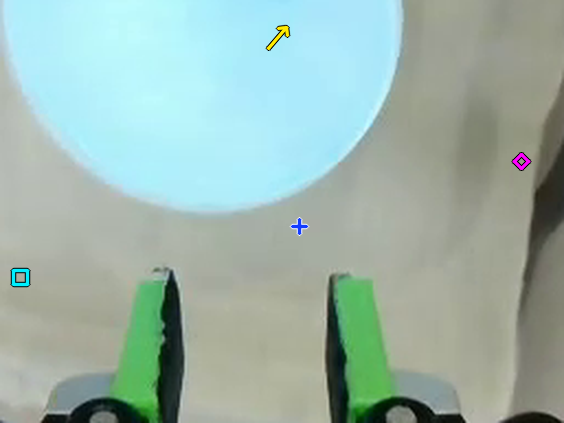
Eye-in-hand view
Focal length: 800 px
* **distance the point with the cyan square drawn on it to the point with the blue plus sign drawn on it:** 0.122 m
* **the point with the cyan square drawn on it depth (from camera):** 0.323 m
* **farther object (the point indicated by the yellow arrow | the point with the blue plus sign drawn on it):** The point with the blue plus sign drawn on it
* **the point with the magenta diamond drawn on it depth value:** 0.258 m
